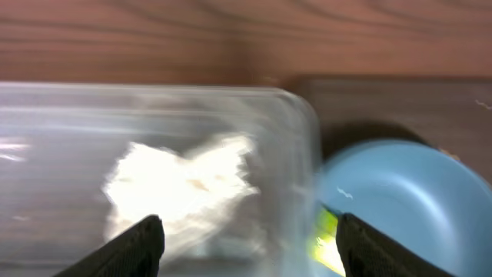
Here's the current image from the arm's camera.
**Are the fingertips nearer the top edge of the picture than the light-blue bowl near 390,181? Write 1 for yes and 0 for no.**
0.

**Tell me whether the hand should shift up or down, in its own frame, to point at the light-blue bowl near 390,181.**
It's down in the gripper's frame.

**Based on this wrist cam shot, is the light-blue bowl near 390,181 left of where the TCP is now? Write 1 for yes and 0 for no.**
0

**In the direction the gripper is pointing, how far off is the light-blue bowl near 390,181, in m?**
About 0.130 m, forward only.

